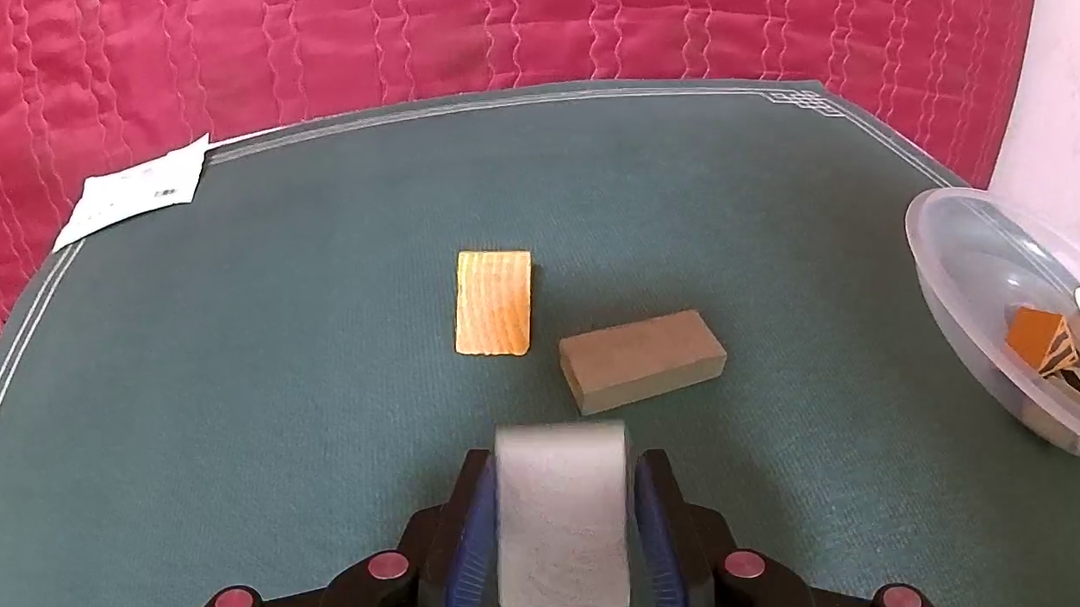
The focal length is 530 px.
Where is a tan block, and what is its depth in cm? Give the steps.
Position in the image: (642, 360)
Edge pixels: (633, 323), (653, 397)
Size in the image = sqrt((653 - 633)^2 + (397 - 323)^2) = 77 px
Actual size ≈ 3.0 cm
Depth = focal length * actual size / size in the image = 530 * 3.0 / 77 = 20.6 cm
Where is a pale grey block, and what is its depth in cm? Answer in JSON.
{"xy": [560, 522], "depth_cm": 10.6}
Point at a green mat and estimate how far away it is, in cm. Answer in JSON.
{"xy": [224, 410], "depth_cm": 18.6}
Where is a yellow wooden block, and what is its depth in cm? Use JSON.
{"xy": [493, 304], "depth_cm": 21.2}
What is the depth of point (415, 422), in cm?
18.8
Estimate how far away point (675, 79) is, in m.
0.49
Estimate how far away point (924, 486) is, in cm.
16.7
